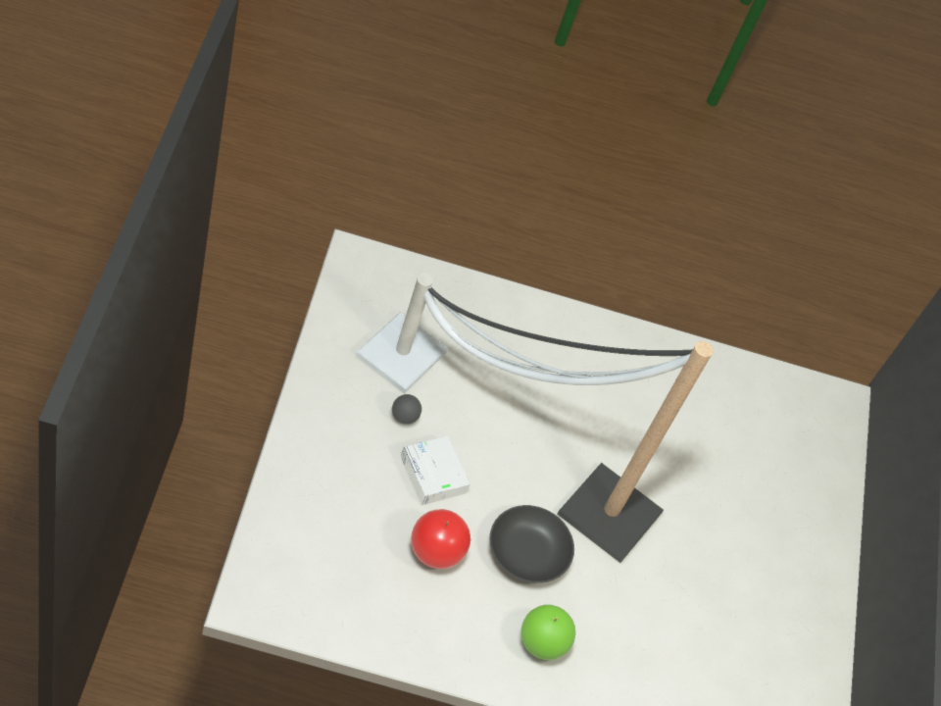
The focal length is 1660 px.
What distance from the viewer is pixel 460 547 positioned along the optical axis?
2199mm

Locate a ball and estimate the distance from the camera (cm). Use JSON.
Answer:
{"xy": [407, 409], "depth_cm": 233.1}

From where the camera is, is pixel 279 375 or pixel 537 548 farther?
pixel 279 375

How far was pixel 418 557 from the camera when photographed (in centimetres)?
221.7

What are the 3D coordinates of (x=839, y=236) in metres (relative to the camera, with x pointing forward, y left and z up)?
(3.699, -0.822, 0.259)

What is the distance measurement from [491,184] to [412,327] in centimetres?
126.1

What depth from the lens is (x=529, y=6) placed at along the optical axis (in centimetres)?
391.0

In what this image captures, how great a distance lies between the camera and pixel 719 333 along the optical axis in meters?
3.467

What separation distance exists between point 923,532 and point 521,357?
577 millimetres

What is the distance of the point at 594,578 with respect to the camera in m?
2.287

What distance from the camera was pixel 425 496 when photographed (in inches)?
89.52

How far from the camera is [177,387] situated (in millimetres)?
2834

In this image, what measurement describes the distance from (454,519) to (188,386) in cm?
105.6

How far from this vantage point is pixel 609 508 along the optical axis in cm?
232.1

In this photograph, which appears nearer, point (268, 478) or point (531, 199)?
point (268, 478)

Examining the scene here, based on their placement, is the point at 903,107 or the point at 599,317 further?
the point at 903,107

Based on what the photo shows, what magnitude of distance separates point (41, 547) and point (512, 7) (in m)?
2.234

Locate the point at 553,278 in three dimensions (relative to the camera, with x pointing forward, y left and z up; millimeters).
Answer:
(3456, -172, 154)
